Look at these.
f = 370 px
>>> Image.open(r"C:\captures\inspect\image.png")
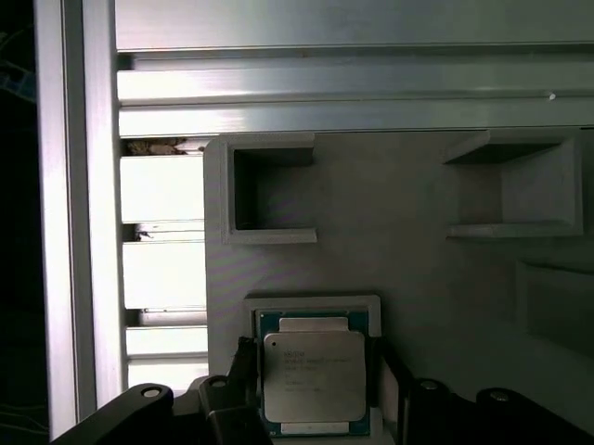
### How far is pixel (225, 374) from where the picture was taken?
0.163m.

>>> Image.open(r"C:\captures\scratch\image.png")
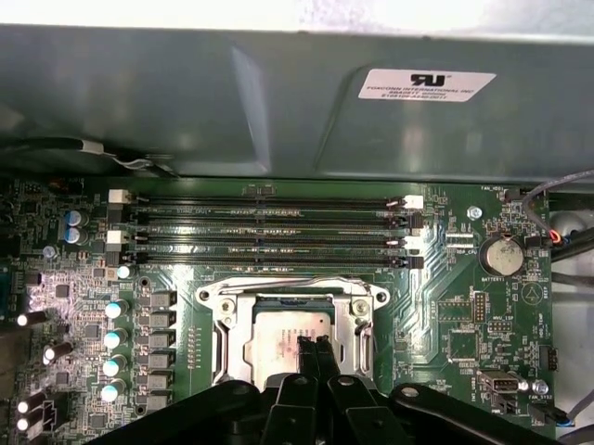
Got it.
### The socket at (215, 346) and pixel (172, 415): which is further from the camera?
The socket at (215, 346) is deeper.

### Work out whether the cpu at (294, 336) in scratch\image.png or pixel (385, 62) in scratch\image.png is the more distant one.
The cpu at (294, 336) in scratch\image.png is the more distant one.

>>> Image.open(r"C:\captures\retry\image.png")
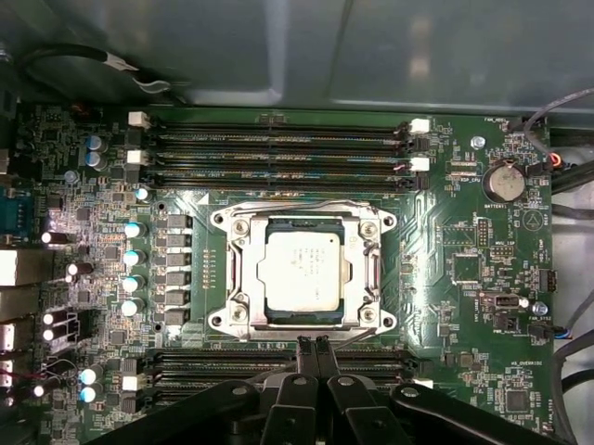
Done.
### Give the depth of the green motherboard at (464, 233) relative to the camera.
I'd estimate 0.211m.

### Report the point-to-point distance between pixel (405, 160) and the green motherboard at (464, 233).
It comes to 0.055m.

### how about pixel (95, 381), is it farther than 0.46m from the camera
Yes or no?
No.

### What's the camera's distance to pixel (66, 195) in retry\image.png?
0.205m or so.

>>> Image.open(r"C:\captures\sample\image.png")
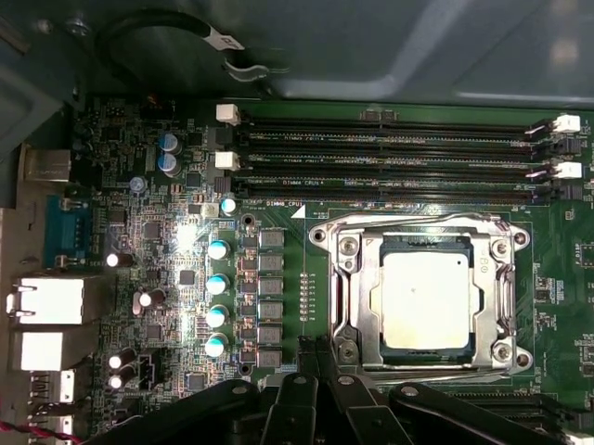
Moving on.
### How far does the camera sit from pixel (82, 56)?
Depth: 0.129m.

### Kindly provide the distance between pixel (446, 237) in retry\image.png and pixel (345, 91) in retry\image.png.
About 0.100m.

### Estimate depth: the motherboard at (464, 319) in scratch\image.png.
That's 0.202m.

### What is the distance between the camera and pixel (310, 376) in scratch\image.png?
Estimated at 0.123m.

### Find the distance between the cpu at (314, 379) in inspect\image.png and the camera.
Its depth is about 0.150m.

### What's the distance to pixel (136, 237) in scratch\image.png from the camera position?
Looks like 0.189m.

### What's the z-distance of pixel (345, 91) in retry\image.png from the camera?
Roughly 0.191m.

